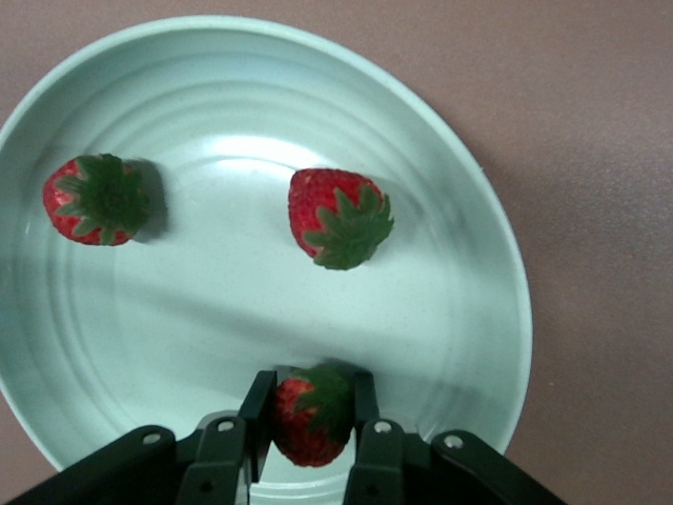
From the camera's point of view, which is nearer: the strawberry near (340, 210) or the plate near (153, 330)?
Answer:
It looks like the strawberry is nearer.
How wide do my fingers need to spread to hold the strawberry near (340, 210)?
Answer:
I'd estimate 3.1 centimetres.
